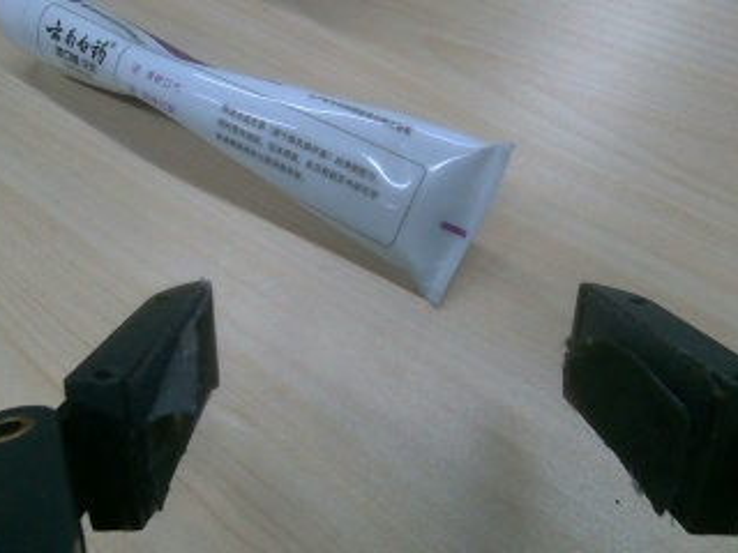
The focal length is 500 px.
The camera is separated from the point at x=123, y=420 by 2.4 inches.
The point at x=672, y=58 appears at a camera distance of 8.0 inches.
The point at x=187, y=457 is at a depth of 4.9 inches.
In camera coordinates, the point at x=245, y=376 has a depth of 5.4 inches.
